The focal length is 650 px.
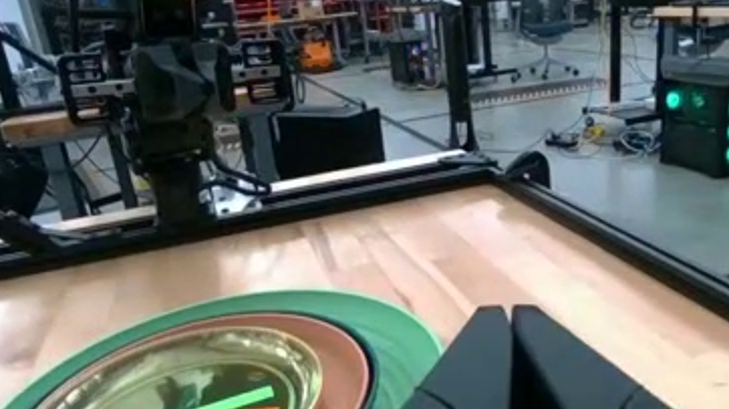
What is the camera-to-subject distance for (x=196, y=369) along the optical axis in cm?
39.9

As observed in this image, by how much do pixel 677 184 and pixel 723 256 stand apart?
110.8cm

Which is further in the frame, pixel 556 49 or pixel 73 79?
pixel 556 49

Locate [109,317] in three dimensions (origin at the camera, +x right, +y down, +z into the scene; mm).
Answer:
(-216, 98, 583)

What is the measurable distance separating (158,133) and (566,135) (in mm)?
4070

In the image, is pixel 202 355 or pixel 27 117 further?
pixel 27 117

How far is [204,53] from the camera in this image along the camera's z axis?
577mm

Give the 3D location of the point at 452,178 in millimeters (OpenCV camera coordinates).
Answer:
(111, -32, 812)

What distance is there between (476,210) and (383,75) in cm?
473.6

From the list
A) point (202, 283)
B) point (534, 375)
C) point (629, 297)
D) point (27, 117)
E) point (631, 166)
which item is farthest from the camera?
point (631, 166)

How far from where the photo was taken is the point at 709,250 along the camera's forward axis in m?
2.753

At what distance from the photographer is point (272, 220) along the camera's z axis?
0.772 metres

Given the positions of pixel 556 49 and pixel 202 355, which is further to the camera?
pixel 556 49

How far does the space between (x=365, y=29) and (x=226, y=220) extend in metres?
4.430

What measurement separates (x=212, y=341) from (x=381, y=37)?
189.57 inches

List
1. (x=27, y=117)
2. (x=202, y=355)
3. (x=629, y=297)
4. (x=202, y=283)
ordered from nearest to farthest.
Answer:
1. (x=202, y=355)
2. (x=629, y=297)
3. (x=202, y=283)
4. (x=27, y=117)

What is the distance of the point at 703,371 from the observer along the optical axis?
37.8 centimetres

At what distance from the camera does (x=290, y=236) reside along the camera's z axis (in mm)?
726

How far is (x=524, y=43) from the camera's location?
17.706 feet

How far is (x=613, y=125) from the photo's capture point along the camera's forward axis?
4404 millimetres

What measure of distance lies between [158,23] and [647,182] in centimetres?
367.3

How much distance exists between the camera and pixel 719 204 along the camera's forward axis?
3.273 metres

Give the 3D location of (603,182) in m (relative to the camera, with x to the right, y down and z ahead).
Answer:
(1.455, -0.137, 3.858)
